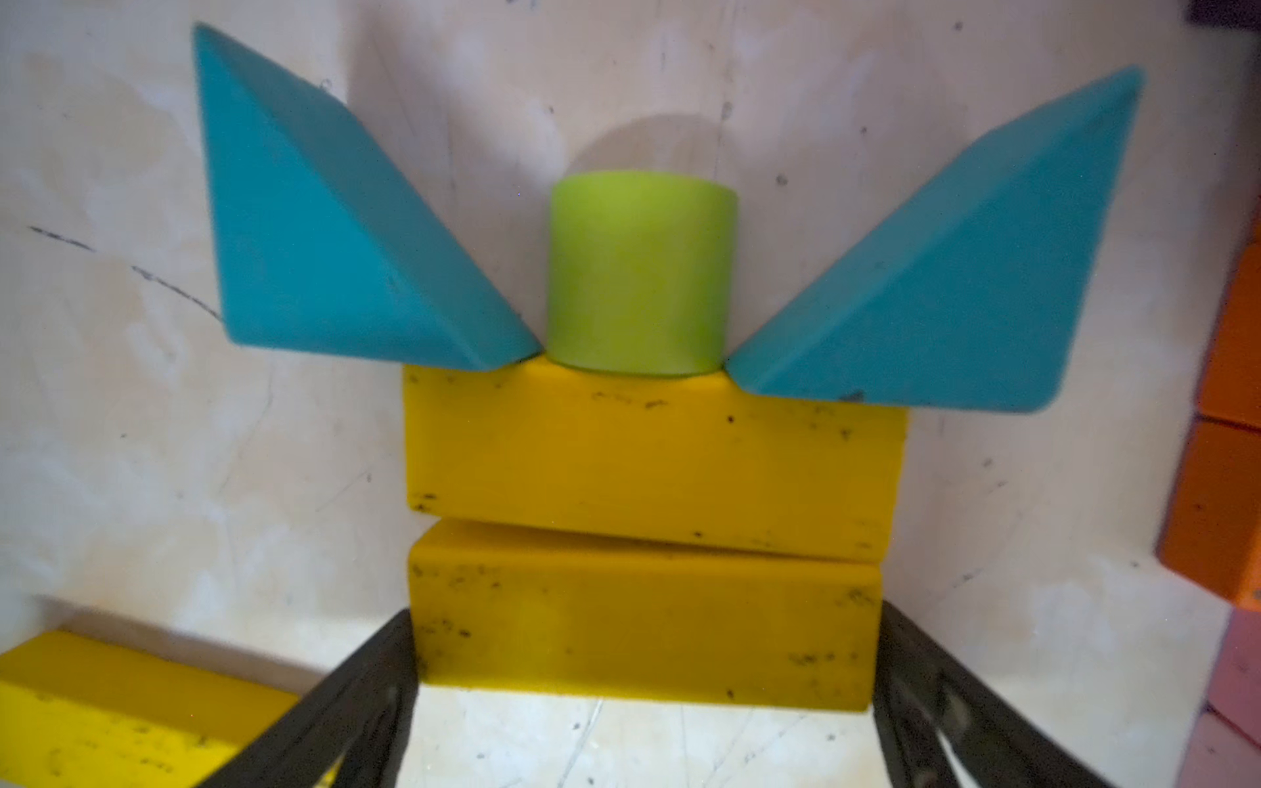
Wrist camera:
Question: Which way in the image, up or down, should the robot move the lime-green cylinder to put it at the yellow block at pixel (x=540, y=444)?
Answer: down

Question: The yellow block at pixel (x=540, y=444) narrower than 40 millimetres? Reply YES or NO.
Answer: YES

